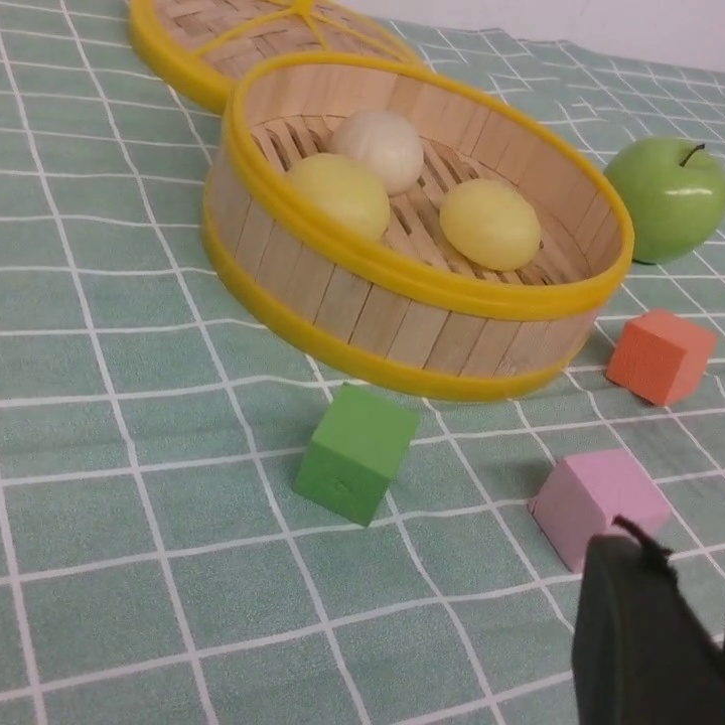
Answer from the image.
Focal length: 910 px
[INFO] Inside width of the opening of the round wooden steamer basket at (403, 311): 207 millimeters
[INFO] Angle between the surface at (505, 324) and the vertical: 2°
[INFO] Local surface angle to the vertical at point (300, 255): 5°
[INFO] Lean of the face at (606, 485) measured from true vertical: 88°
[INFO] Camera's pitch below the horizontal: 37°
